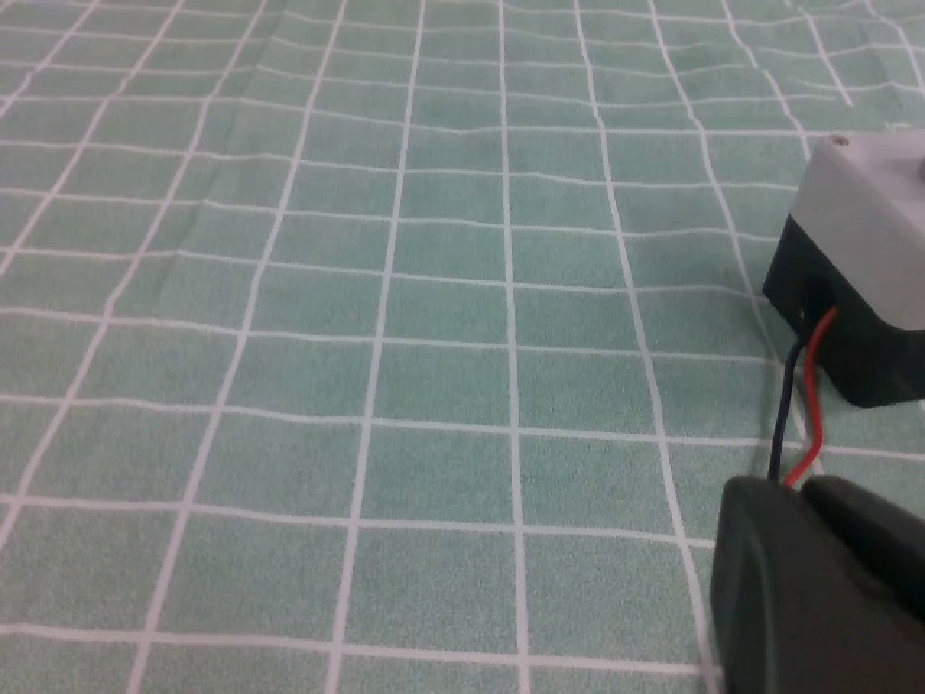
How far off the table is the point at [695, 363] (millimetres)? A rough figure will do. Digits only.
0
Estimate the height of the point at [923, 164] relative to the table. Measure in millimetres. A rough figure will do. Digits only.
65
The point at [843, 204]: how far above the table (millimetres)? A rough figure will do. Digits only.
54
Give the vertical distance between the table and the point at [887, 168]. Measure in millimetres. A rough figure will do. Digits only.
65
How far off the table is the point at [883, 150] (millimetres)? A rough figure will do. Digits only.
64
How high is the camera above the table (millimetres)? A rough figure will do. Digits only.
211
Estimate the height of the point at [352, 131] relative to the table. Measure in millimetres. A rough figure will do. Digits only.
0
